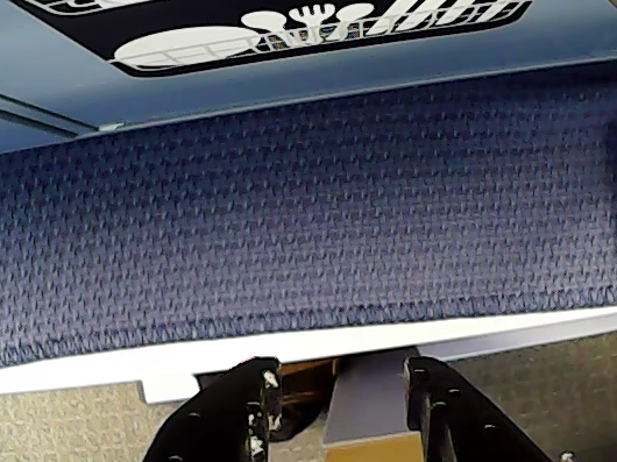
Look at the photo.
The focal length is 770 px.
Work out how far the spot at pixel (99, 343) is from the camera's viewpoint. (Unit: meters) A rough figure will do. 0.35 m
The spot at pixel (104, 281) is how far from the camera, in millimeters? 344 mm
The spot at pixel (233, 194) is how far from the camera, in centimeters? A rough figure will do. 34 cm
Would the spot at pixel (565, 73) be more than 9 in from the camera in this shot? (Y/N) Y
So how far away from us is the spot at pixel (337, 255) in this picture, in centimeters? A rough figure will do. 34 cm
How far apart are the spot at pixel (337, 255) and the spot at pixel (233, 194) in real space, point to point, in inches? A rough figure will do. 2 in
